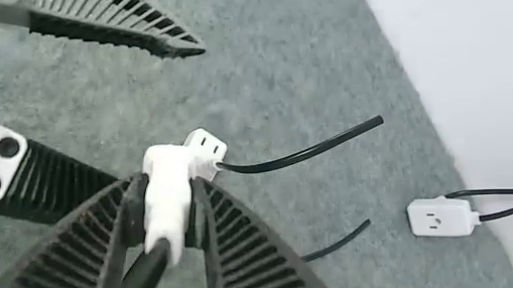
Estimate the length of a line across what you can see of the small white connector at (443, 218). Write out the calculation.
Physical size ~ 3.6 cm
Opposite edges: (443, 196), (443, 236)
Size in the image = 236 - 196 = 40 px
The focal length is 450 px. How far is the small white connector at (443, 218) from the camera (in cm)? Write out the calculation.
Distance from the camera = focal length * physical size / size in the image = 450 * 3.6 / 40 = 40.5 cm
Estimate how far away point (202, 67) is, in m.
0.399
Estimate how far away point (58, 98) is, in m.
0.339
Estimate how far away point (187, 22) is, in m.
0.408
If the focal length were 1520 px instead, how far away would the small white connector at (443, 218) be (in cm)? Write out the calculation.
Distance from the camera = focal length * physical size / size in the image = 1520 * 3.6 / 40 = 136.8 cm
